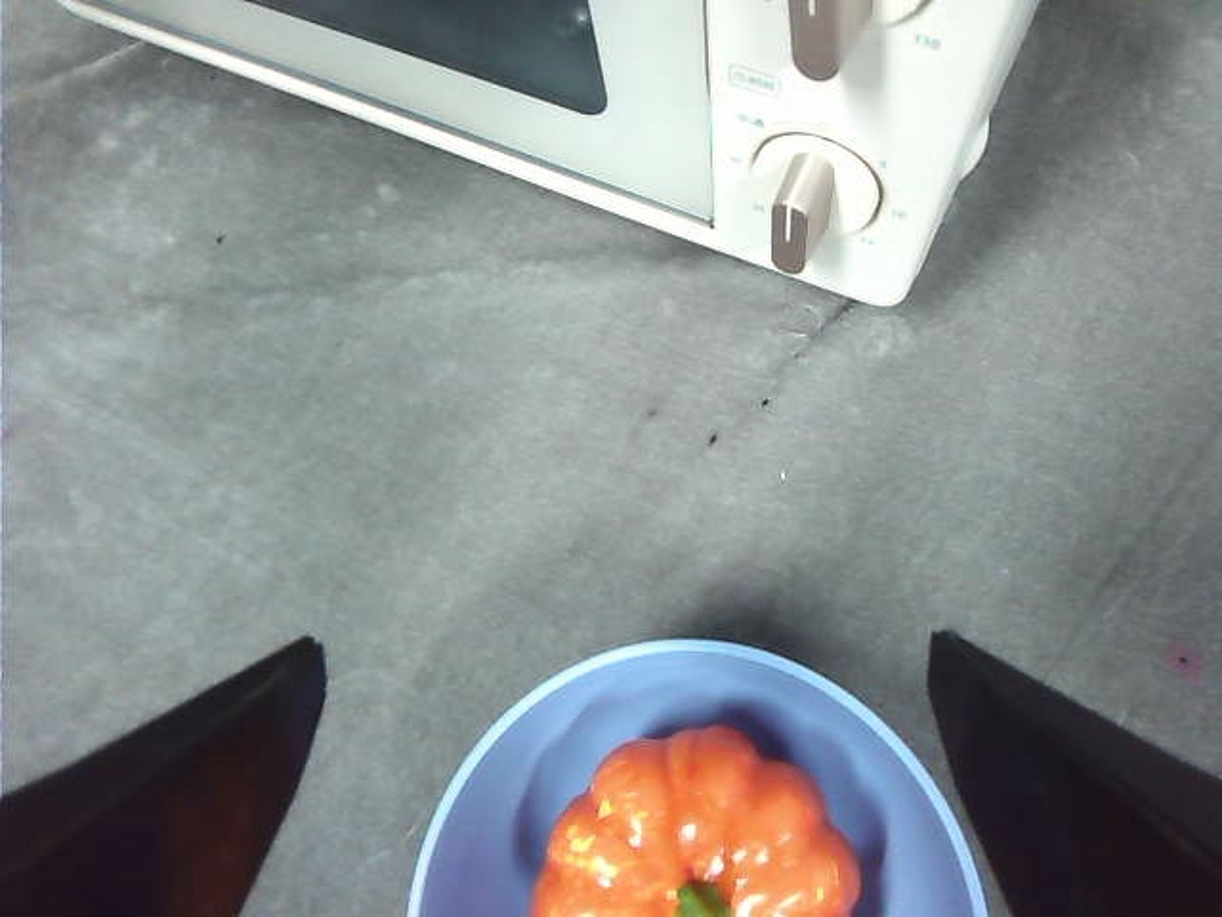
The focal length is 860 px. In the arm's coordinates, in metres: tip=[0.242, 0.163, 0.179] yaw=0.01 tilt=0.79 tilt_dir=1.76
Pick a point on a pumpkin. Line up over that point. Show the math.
Pumpkin: at (697, 831)
Spot straight below the gripper: (696, 733)
Error right in the image ≈ 0.000 m
Error up in the image ≈ -0.022 m
Image right, in the arm's axes = (cos(yaw), sin(yaw)) = (cos(0.01), sin(0.01)) = (1.000, 0.010)
Image up, in the arm's axes = (-sin(yaw), cos(yaw)) = (-0.010, 1.000)
Move = error right · image right + error up · image up = 0.000 · (1.000, 0.010) + (-0.022) · (-0.010, 1.000) = (0.000, -0.022) m
Goal = tip + move = (0.242, 0.163) + (0.000, -0.022) = (0.242, 0.141) m
Distance to move = √(0.000² + (-0.022)²) = 0.022 m
Lined up before the move (within 0.02 m)? 0.022 ≥ 0.02, so no
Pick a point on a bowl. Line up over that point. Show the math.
Bowl: at (802, 698)
Spot straight below the gripper: (696, 733)
Error right in the image ≈ 0.027 m
Error up in the image ≈ 0.010 m
Image right, in the arm's axes = (cos(yaw), sin(yaw)) = (cos(0.01), sin(0.01)) = (1.000, 0.010)
Image up, in the arm's axes = (-sin(yaw), cos(yaw)) = (-0.010, 1.000)
Move = error right · image right + error up · image up = 0.027 · (1.000, 0.010) + 0.010 · (-0.010, 1.000) = (0.027, 0.010) m
Goal = tip + move = (0.242, 0.163) + (0.027, 0.010) = (0.269, 0.173) m
Distance to move = √(0.027² + 0.010²) = 0.029 m
Lined up before the move (within 0.02 m)? 0.029 ≥ 0.02, so no
